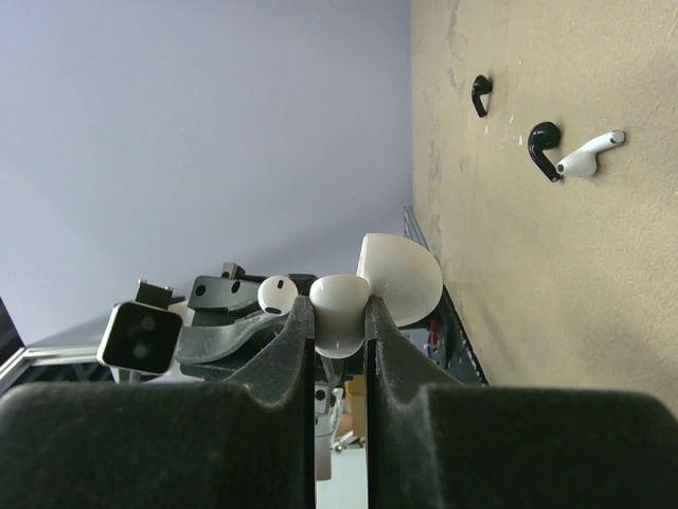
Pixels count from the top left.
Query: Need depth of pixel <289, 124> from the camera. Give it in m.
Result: 0.767 meters
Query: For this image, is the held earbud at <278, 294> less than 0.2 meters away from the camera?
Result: yes
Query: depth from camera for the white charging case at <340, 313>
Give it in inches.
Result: 5.3 inches
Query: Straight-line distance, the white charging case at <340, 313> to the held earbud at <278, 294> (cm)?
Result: 4.1 centimeters
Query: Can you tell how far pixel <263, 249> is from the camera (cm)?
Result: 88.0 centimeters
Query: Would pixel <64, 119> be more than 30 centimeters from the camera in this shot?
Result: yes
